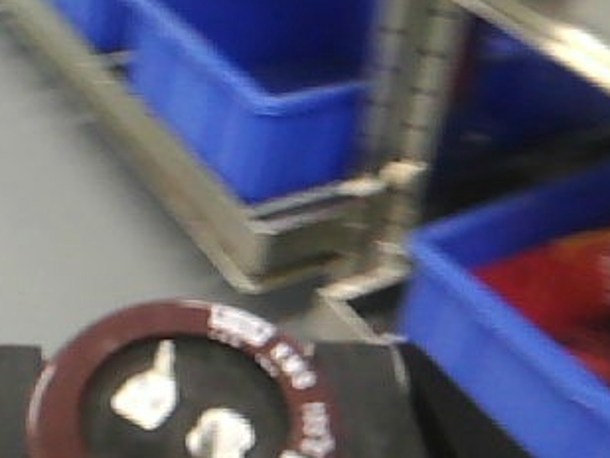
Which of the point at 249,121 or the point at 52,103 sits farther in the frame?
the point at 52,103

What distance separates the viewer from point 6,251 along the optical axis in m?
1.57

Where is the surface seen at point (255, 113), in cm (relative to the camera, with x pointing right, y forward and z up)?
(-6.3, 125.7, 14.9)

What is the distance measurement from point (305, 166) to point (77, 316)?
428 mm

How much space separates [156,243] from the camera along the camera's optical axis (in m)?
1.60

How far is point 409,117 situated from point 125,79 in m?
0.61

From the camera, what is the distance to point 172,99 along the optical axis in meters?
1.42

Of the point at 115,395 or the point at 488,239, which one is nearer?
the point at 115,395

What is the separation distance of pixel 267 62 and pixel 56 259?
481 millimetres

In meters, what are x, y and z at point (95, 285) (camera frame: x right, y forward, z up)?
(-0.330, 1.535, -0.091)

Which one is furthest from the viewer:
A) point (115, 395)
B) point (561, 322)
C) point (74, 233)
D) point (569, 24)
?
point (74, 233)

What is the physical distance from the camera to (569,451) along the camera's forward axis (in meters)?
0.99

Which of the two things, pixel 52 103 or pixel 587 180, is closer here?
pixel 587 180

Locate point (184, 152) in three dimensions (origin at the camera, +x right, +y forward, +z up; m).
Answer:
(-0.175, 1.423, 0.111)

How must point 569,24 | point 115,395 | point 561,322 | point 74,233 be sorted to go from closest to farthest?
point 115,395 < point 569,24 < point 561,322 < point 74,233

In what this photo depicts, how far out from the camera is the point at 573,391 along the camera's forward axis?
960 mm

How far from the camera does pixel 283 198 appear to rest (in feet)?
4.54

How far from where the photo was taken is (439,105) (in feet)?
3.72

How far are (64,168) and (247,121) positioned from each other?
57.9 cm

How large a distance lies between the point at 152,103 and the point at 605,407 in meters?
0.82

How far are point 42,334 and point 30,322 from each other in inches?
1.33

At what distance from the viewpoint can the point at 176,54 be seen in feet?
4.46

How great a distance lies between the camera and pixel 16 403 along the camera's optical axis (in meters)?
0.11
